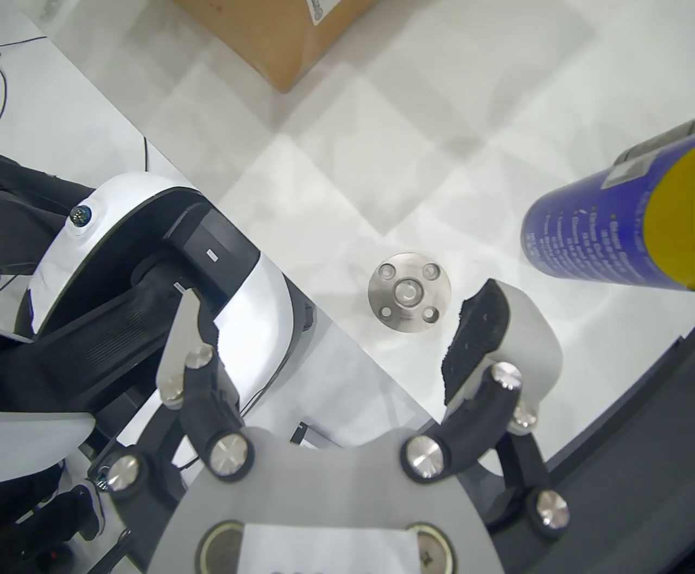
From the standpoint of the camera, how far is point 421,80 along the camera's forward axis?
191 millimetres

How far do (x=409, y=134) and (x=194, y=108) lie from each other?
7.36 inches

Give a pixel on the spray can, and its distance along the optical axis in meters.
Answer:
(614,228), 0.105 meters

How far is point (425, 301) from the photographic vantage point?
7.51 inches

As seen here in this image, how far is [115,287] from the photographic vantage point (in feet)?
1.934

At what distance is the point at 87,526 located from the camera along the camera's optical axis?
911mm

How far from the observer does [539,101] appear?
17.7cm

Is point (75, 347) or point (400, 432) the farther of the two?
point (75, 347)

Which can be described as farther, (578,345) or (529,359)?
(578,345)

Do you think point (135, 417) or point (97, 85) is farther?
point (135, 417)

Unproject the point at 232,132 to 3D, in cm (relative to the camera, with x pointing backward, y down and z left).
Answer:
(-21.6, -12.5, 9.1)

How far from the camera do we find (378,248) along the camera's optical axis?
20.3 centimetres

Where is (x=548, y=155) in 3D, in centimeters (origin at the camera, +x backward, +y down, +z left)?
(-17.8, -9.1, -15.4)

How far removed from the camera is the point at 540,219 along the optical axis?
0.532ft

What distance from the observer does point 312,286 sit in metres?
0.214

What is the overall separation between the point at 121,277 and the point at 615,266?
80.0 cm

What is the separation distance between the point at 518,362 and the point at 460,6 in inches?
10.47

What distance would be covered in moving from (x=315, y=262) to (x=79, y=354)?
0.583 meters
